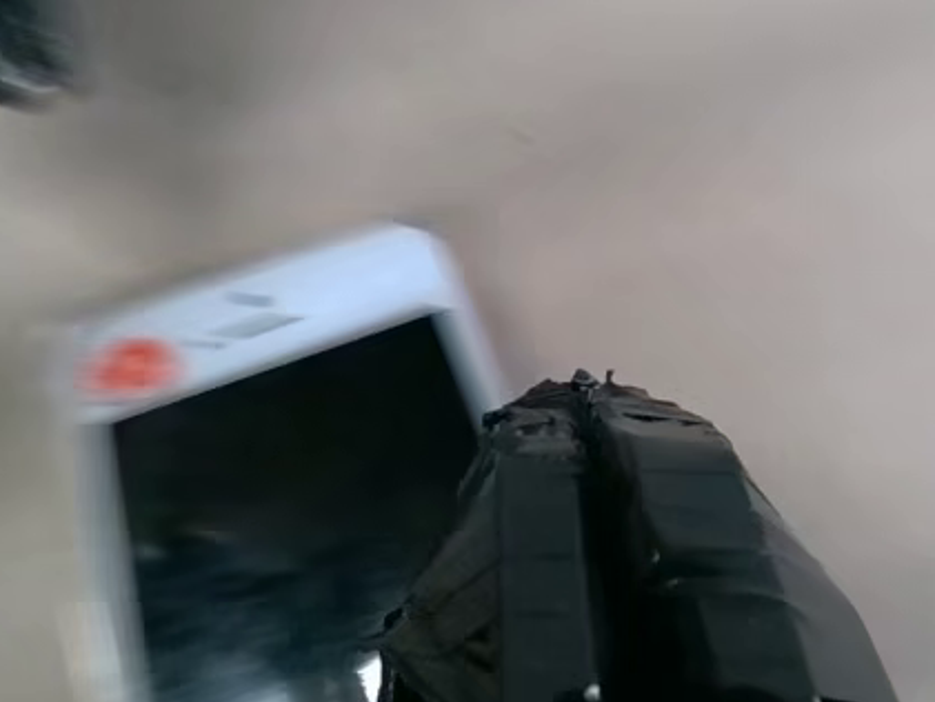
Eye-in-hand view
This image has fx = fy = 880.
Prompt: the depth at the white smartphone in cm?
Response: 12.4 cm.

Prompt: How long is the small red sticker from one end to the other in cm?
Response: 1.3 cm.

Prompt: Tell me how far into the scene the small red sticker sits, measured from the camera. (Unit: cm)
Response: 12.5 cm.

